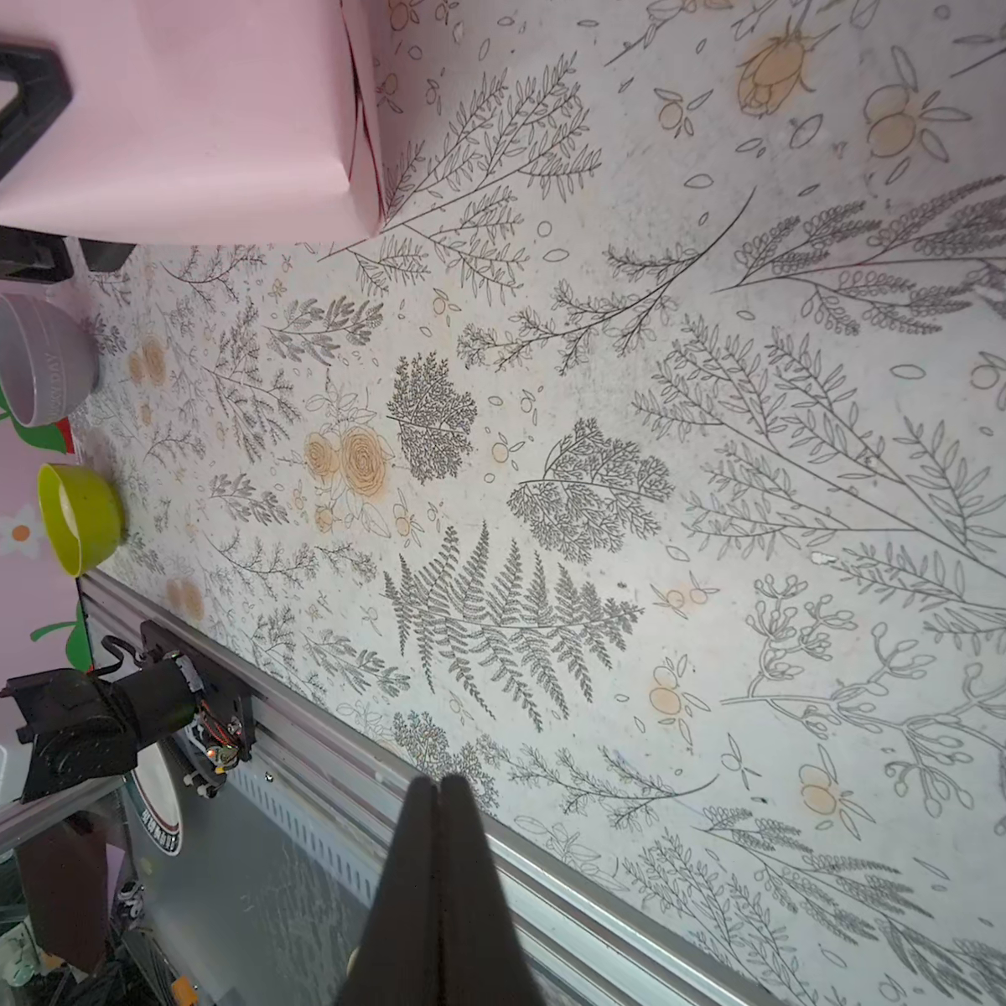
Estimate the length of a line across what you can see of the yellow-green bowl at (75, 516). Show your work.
True size ~ 9.9 cm
Opposite edges: (68, 465), (98, 565)
Size in pixels = sqrt((98 - 68)**2 + (565 - 465)**2) = 104 px
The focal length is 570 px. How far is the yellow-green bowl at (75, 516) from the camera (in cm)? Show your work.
Distance = focal length * true size / size in pixels = 570 * 9.9 / 104 = 54.3 cm
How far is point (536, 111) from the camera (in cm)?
22.2
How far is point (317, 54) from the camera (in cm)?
18.5
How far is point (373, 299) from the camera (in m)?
0.299
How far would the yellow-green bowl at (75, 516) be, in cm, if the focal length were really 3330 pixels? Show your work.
Distance = focal length * true size / size in pixels = 3330 * 9.9 / 104 = 317.0 cm
